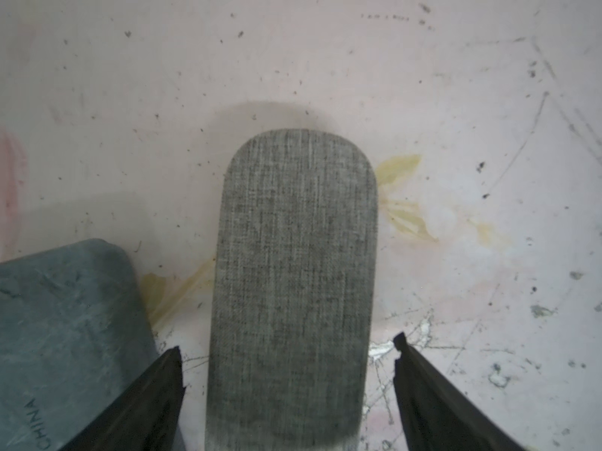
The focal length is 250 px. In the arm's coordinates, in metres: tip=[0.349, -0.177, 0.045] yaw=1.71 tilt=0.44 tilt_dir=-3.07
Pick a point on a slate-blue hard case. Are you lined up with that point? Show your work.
Slate-blue hard case: pixel (32, 331)
Spot straight below the gripper: (290, 363)
Offset right in the image ≈ -0.094 m
Offset up in the image ≈ 0.013 m
Image right, in the arm's axes = (cos(yaw), sin(yaw)) = (cos(1.71), sin(1.71)) = (-0.139, 0.990)
Image up, in the arm's axes = (-sin(yaw), cos(yaw)) = (-0.990, -0.139)
Move = offset right * image right + offset up * image up = -0.094 * (-0.139, 0.990) + 0.013 * (-0.990, -0.139) = (0.000, -0.095) m
Target = tip + move = (0.349, -0.177) + (0.000, -0.095) = (0.349, -0.272) m
Distance to move = sqrt(0.000^2 + (-0.095)^2) = 0.095 m
Lined up (within 0.02 m)? 0.095 >= 0.02, so no
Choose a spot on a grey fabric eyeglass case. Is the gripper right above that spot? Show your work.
Grey fabric eyeglass case: pixel (293, 273)
Spot straight below the gripper: (290, 363)
Offset right in the image ≈ 0.001 m
Offset up in the image ≈ 0.033 m
Image right, in the arm's axes = (cos(yaw), sin(yaw)) = (cos(1.71), sin(1.71)) = (-0.139, 0.990)
Image up, in the arm's axes = (-sin(yaw), cos(yaw)) = (-0.990, -0.139)
Move = offset right * image right + offset up * image up = 0.001 * (-0.139, 0.990) + 0.033 * (-0.990, -0.139) = (-0.033, -0.004) m
Target = tip + move = (0.349, -0.177) + (-0.033, -0.004) = (0.316, -0.181) m
Distance to move = sqrt((-0.033)^2 + (-0.004)^2) = 0.033 m
Lined up (within 0.02 m)? 0.033 >= 0.02, so no
